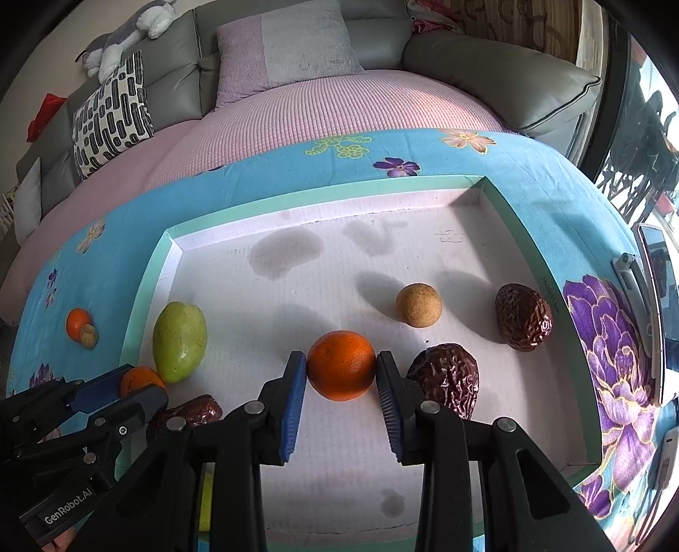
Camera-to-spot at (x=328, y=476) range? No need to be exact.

115 millimeters

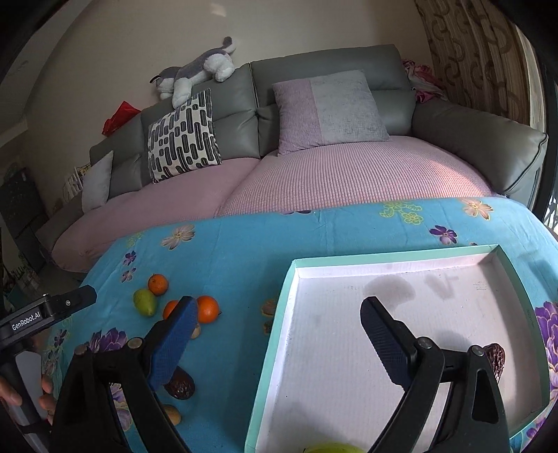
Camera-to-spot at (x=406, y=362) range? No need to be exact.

59 millimeters

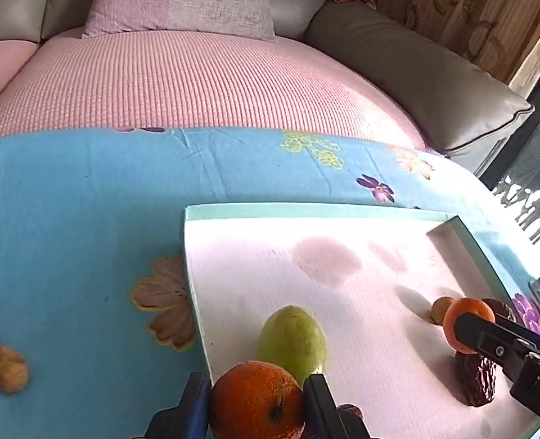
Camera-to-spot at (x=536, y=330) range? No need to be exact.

301 millimeters

